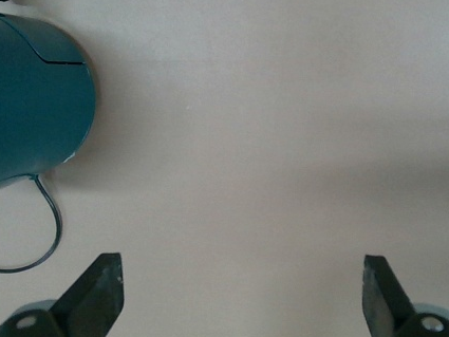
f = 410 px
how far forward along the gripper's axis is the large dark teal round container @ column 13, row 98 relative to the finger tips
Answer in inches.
About 10.1 in.

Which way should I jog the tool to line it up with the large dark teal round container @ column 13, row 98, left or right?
From what I can see, left.

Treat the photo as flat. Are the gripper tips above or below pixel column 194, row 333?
The gripper tips appear above pixel column 194, row 333 in the photo.

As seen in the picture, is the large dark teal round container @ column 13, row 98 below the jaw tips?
No.

